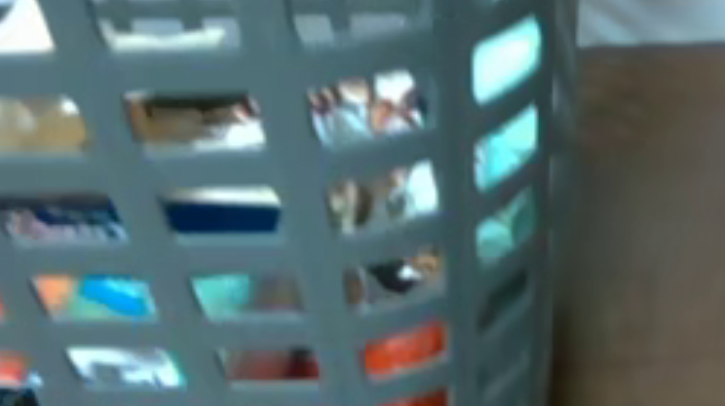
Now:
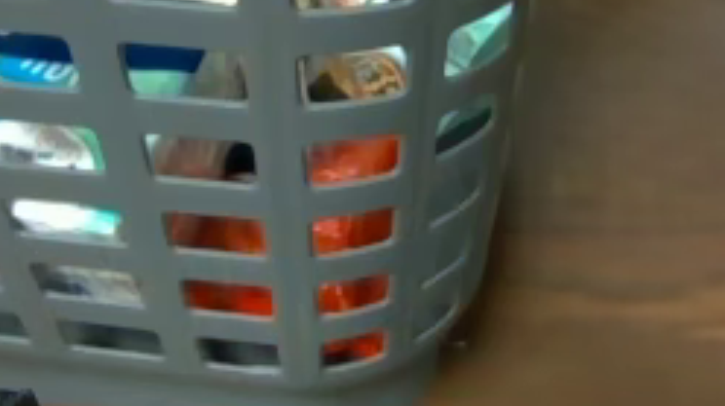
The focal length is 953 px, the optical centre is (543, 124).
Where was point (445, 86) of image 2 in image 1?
[480, 273]
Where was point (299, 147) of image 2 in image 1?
[354, 346]
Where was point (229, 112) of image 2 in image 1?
[289, 322]
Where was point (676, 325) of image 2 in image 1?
out of view
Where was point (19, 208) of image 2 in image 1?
out of view
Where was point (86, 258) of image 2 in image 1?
out of view
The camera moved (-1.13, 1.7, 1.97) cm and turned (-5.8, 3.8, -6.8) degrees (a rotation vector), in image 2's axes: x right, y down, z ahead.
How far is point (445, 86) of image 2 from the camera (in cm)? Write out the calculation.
In image 1: (480, 273)
Lens distortion: small
With the camera's turn undone = (480, 273) rotated by (5.8, -3.8, 6.8) degrees = (406, 164)
Disparity in y = 164 - 86 = 78 px
Pixels from centre = 164 - 124 = 40 px
Depth = (focal length * move down - pixels from centre * move ahead) / disparity = (953 * 1.7 - 40 * 1.97) / 78 = (1620.1 - 78.8) / 78 = 1541.3 / 78 = 19.8 cm
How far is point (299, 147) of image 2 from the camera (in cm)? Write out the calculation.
In image 1: (354, 346)
Lens distortion: small
With the camera's turn undone = (354, 346) rotated by (5.8, -3.8, 6.8) degrees = (272, 222)
Disparity in y = 222 - 147 = 75 px
Pixels from centre = 222 - 124 = 98 px
Depth = (focal length * move down - pixels from centre * move ahead) / disparity = (953 * 1.7 - 98 * 1.97) / 75 = (1620.1 - 193.06) / 75 = 1427.04 / 75 = 19.0 cm
